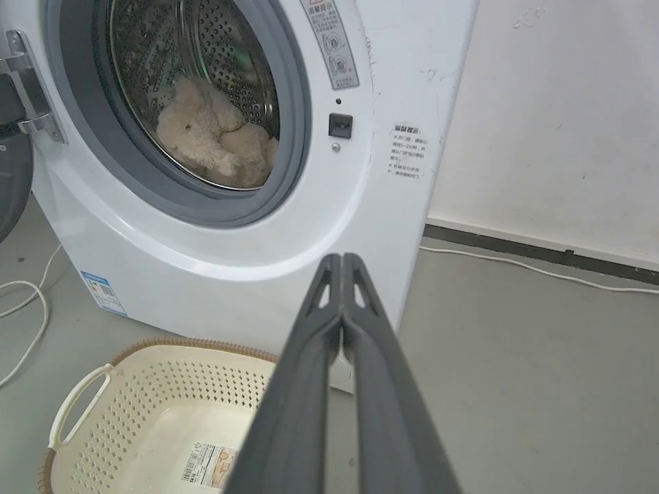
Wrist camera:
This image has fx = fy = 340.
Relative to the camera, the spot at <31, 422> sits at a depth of 22 inches.
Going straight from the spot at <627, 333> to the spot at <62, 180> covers 43 inches.
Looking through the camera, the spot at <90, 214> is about 20 inches away.
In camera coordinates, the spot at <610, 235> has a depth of 31 inches.
